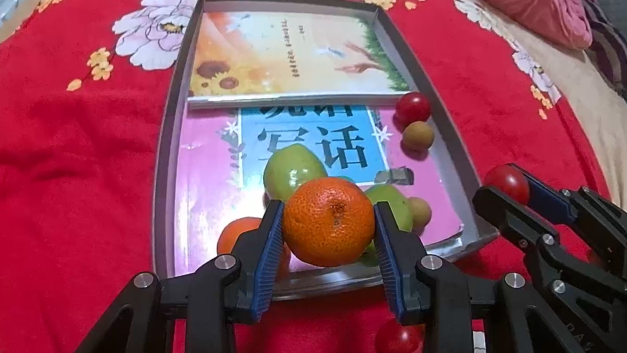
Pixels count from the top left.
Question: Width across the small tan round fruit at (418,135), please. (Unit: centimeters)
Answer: 2.8 centimeters

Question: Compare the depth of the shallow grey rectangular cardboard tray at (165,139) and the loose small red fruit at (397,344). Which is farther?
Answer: the shallow grey rectangular cardboard tray

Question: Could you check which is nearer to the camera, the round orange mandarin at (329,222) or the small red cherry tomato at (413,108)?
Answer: the round orange mandarin

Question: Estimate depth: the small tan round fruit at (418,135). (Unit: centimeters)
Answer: 22.9 centimeters

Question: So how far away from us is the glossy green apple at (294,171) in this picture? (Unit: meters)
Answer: 0.165 meters

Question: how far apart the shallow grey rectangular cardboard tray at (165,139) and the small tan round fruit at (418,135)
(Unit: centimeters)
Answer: 19.5 centimeters

